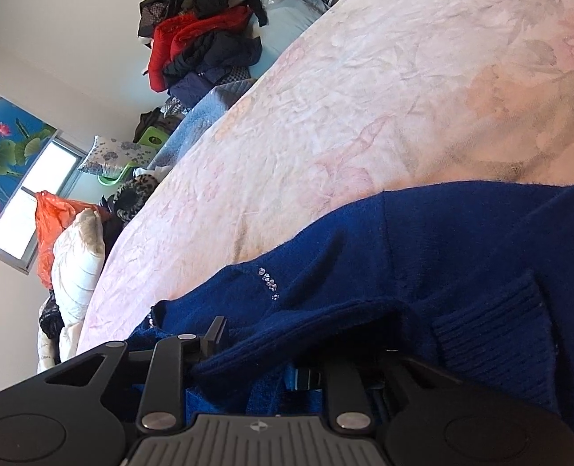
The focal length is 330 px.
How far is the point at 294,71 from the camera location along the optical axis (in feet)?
1.22

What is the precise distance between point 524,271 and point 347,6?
395 mm

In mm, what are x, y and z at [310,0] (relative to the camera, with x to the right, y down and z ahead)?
(141, -1154, 1343)

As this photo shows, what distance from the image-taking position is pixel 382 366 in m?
0.08

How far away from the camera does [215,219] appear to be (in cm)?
33.7

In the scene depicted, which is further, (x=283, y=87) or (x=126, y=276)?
(x=126, y=276)

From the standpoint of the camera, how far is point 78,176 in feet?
7.17

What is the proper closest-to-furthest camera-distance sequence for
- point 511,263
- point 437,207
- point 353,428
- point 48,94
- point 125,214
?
point 353,428 < point 511,263 < point 437,207 < point 125,214 < point 48,94

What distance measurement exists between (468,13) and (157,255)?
18.22 inches

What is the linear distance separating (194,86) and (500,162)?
1.61 meters

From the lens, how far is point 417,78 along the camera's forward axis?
0.609 ft

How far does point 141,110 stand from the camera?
2517mm

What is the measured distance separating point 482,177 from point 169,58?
171.7 centimetres

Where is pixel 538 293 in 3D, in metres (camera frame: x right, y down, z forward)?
(0.076, 0.017, 0.077)

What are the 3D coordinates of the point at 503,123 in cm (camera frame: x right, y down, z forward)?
(10.0, -5.1, 12.2)

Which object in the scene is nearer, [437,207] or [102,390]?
[102,390]

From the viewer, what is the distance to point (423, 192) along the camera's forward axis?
140mm

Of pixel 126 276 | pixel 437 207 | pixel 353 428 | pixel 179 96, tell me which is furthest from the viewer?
pixel 179 96

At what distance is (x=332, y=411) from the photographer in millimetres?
60

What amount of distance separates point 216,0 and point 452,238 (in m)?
1.76

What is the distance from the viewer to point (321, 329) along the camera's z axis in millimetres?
87

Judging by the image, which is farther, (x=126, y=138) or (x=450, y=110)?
(x=126, y=138)

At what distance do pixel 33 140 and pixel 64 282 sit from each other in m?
1.99
